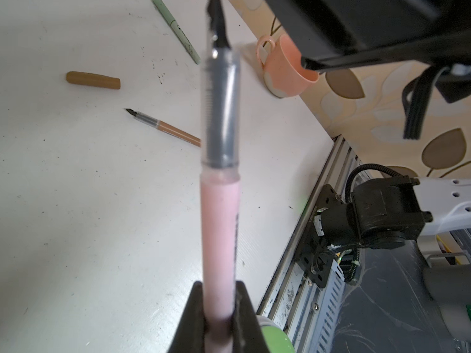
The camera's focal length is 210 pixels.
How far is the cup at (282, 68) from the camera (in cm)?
41.7
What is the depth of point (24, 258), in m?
0.180
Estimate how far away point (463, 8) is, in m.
0.052
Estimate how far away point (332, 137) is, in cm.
61.4
